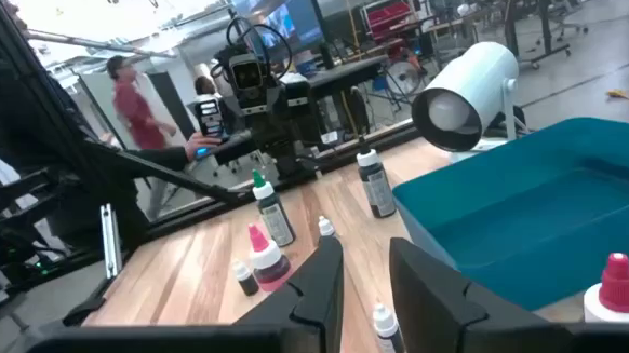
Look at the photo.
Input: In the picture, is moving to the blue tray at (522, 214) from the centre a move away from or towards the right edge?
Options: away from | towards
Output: towards
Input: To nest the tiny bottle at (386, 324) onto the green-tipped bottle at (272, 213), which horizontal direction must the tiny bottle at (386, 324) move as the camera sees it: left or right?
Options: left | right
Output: left
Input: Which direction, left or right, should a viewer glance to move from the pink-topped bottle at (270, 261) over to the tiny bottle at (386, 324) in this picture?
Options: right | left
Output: right
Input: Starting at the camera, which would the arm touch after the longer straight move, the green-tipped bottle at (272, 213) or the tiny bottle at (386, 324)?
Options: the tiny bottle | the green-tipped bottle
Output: the green-tipped bottle
